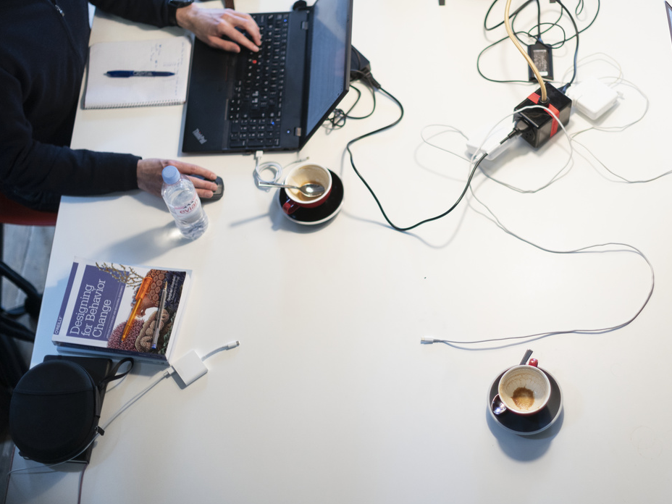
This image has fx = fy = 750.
the black laptop seen at (x=274, y=77) broader than 0.5 m
Write 1 for yes and 0 for no.
Answer:
0
The length of the thinkpad laptop keyboard seen at (x=260, y=88) is what?
Answer:
~0.30 m
Tell me the distance from the viewpoint to the black laptop seen at (x=274, y=77).
Answer:
~1.66 m
In this picture, how far from the camera is the thinkpad laptop keyboard seen at (x=260, y=88)?
Answer:
~1.65 m
How far apart, point to point, are the thinkpad laptop keyboard seen at (x=260, y=88) and the black laptop seen at (x=274, y=77)?
Answer:
~0.04 m
